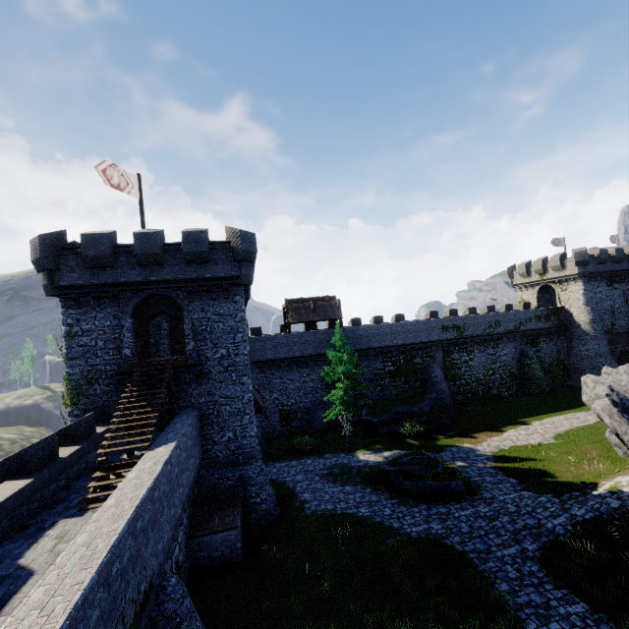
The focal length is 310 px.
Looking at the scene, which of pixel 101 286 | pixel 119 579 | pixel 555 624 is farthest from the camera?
pixel 101 286

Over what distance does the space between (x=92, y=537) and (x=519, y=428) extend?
31400 millimetres

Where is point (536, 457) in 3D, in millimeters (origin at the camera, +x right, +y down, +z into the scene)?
(15569, 10046, 22094)

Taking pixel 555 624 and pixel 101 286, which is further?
pixel 101 286

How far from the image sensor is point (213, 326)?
61.9 ft

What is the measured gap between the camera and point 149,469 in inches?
396

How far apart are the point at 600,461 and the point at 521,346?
74.4ft

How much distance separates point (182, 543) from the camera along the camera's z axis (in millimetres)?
13812

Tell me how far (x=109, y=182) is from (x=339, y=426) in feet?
96.0

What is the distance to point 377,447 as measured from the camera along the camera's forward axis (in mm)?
26312

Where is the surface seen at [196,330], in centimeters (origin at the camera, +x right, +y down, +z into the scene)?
(-703, 96, 1866)

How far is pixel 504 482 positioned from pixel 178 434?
61.9 ft

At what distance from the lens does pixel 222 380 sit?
18.8m

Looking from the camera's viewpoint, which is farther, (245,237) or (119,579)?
(245,237)

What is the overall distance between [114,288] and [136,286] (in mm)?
1088

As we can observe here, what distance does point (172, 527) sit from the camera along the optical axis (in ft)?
35.2

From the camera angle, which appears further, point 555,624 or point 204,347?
point 204,347

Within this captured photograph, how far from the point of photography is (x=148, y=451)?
38.3 feet

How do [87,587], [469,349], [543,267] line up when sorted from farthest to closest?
[543,267] → [469,349] → [87,587]

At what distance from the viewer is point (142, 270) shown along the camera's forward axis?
17.8 m

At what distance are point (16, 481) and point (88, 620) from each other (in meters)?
7.43

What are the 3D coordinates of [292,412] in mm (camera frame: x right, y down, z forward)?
(-2364, 10455, 33625)

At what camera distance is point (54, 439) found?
38.5 ft
